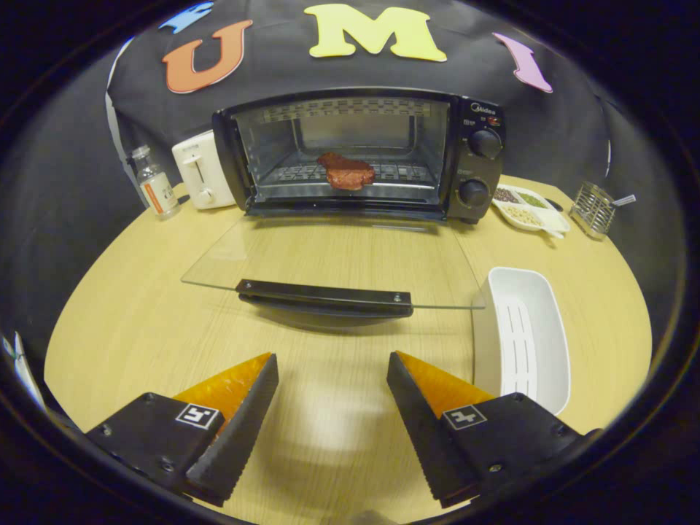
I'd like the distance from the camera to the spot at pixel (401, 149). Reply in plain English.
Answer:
From the viewpoint of this photo, the spot at pixel (401, 149) is 40.5cm away.
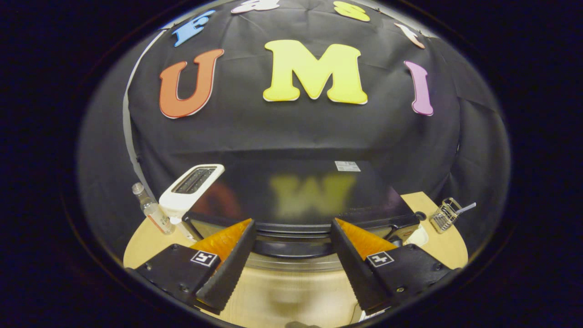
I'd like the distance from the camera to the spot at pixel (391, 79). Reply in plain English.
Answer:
From the viewpoint of this photo, the spot at pixel (391, 79) is 37.1cm away.
